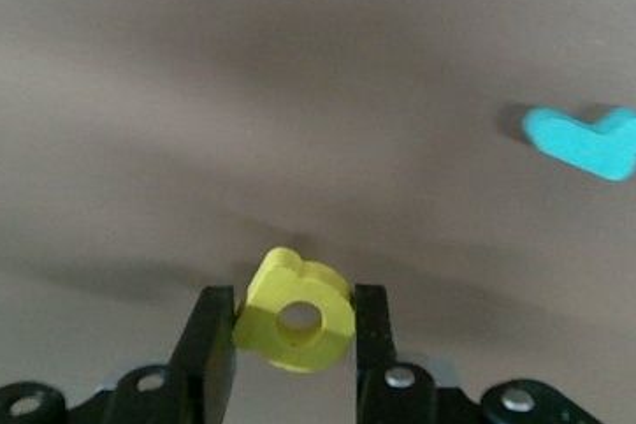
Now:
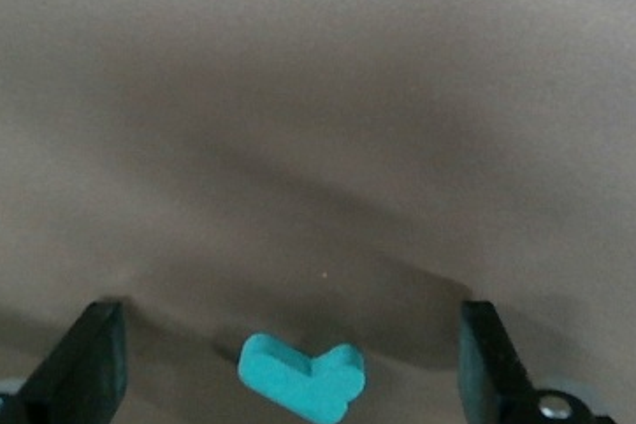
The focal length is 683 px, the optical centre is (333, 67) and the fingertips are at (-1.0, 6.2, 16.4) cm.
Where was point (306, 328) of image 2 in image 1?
[580, 99]
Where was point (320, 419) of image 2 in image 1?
[611, 174]
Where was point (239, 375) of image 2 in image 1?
[533, 143]
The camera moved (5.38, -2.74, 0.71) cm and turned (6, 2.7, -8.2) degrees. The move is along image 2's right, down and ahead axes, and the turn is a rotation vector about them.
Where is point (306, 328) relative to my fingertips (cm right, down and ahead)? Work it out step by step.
In image 1: (580, 99)
Lens distortion: small
Without the rotation = (580, 99) rotated by (-6, -2.7, 8.2) degrees = (535, 203)
Disparity in x = 535 - 306 = 229 px
Pixels from centre = 535 - 333 = 202 px
Depth = (focal length * move right - pixels from centre * move ahead) / disparity = (683 * 5.38 - 202 * 0.71) / 229 = (3674.54 - 143.42) / 229 = 3531.12 / 229 = 15.4 cm
Right of the camera = (x - centre x) * depth / focal length = (306 - 333) * 15.4 / 683 = -0.6 cm
Down from the camera = (y - centre y) * depth / focal length = (328 - 67) * 15.4 / 683 = 5.9 cm
Offset = (right, down, depth) - fingertips = (-0.6, 5.9, 15.4) - (-1.0, 6.2, 16.4) = (0.4, -0.3, -1.0) cm
Between the fingers? yes
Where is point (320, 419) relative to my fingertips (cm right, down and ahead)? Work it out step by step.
In image 1: (611, 174)
Lens distortion: small
Without the rotation = (611, 174) rotated by (-6, -2.7, 8.2) degrees = (557, 283)
Disparity in x = 557 - 320 = 237 px
Pixels from centre = 557 - 333 = 224 px
Depth = (focal length * move right - pixels from centre * move ahead) / disparity = (683 * 5.38 - 224 * 0.71) / 237 = (3674.54 - 159.04) / 237 = 3515.5 / 237 = 14.8 cm
Right of the camera = (x - centre x) * depth / focal length = (320 - 333) * 14.8 / 683 = -0.3 cm
Down from the camera = (y - centre y) * depth / focal length = (419 - 67) * 14.8 / 683 = 7.6 cm
Offset = (right, down, depth) - fingertips = (-0.3, 7.6, 14.8) - (-1.0, 6.2, 16.4) = (0.7, 1.4, -1.6) cm
Between the fingers? maybe
